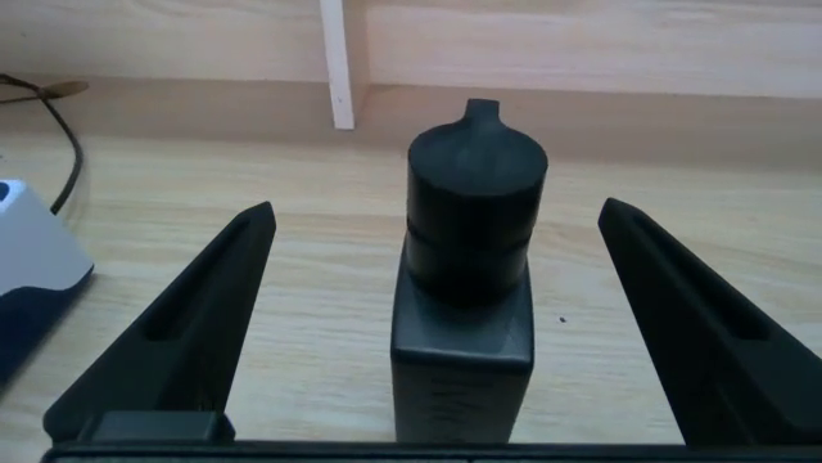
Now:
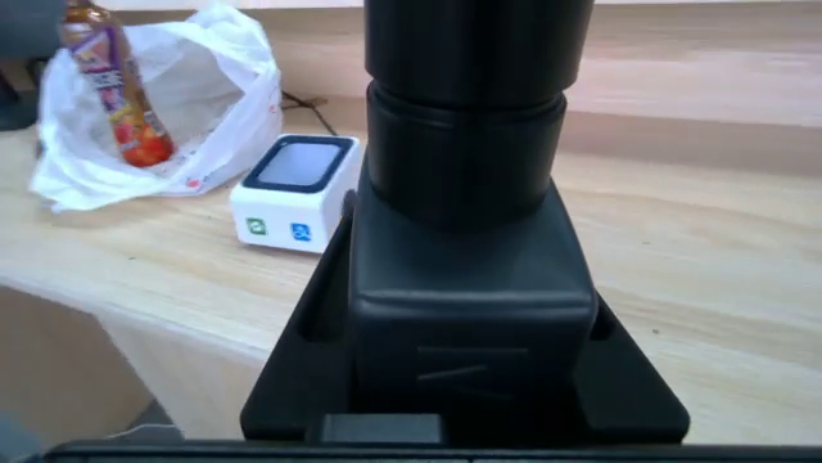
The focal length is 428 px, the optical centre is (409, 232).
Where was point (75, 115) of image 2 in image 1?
out of view
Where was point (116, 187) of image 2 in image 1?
out of view
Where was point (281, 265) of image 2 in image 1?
out of view
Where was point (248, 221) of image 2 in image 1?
out of view
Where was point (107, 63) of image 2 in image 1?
out of view
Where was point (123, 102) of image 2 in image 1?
out of view
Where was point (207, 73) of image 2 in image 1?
out of view
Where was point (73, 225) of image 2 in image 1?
out of view
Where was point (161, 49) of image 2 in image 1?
out of view
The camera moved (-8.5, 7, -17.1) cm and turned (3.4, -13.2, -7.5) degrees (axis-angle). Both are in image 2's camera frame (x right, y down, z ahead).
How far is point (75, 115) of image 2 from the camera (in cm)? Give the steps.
Same point in image 1: out of view, so can't triangulate
Estimated depth ≈ 58.0 cm
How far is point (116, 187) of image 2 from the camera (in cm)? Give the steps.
Same point in image 1: out of view, so can't triangulate
Estimated depth ≈ 53.4 cm
